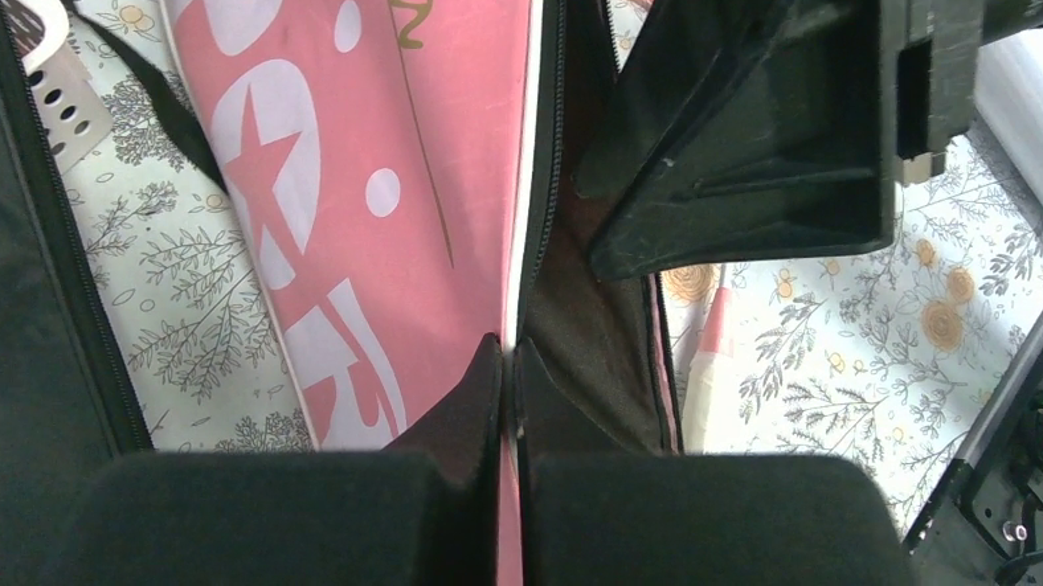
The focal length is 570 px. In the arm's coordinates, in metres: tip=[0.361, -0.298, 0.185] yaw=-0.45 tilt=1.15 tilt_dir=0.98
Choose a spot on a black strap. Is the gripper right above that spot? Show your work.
Black strap: pixel (176, 119)
Spot straight below the gripper: (421, 387)
Gap right in the picture ≈ -0.139 m
Gap up in the picture ≈ 0.137 m
Picture right, in the arm's axes = (cos(yaw), sin(yaw)) = (cos(-0.45), sin(-0.45)) = (0.900, -0.435)
Picture up, in the arm's axes = (-sin(yaw), cos(yaw)) = (0.435, 0.900)
Move = gap right × picture right + gap up × picture up = -0.139 × (0.900, -0.435) + 0.137 × (0.435, 0.900) = (-0.066, 0.184) m
Goal = tip + move = (0.361, -0.298) + (-0.066, 0.184) = (0.295, -0.114) m
Distance to move = √((-0.066)² + 0.184²) = 0.195 m
Lined up (within 0.02 m)? 0.195 ≥ 0.02, so no
